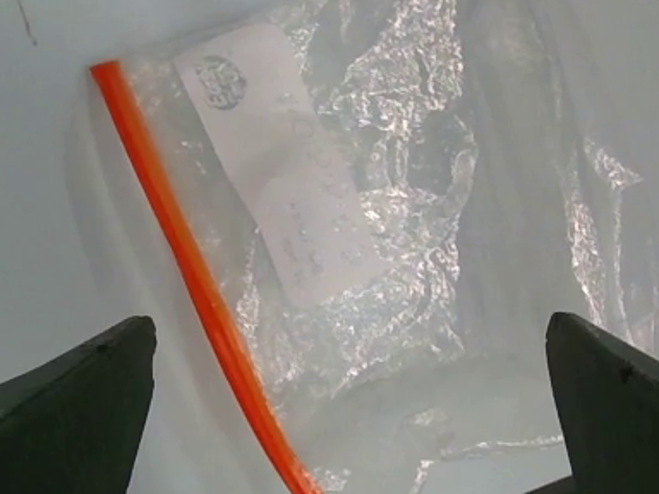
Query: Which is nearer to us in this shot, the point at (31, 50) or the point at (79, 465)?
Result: point at (79, 465)
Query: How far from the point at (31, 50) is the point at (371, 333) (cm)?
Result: 21.5
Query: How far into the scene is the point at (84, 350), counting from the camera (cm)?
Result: 12.2
